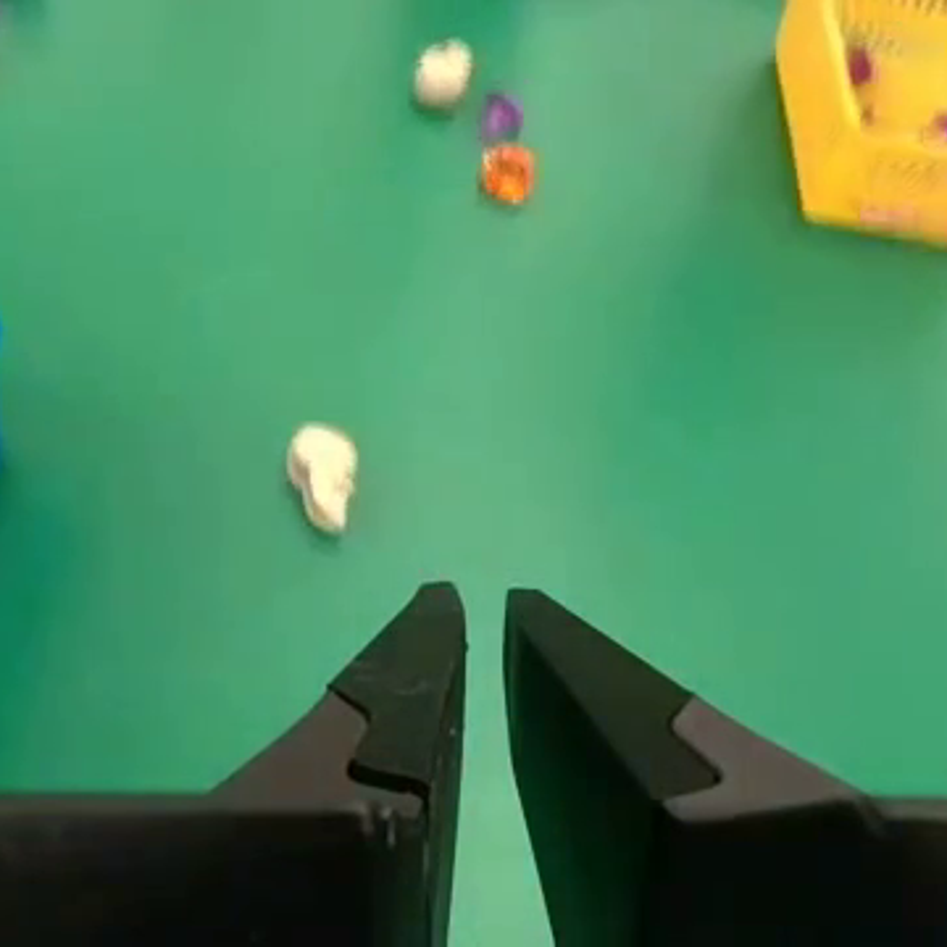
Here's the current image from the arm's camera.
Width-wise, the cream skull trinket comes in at 22 mm.
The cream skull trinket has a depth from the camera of 269 mm.
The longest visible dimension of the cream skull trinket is 35 mm.
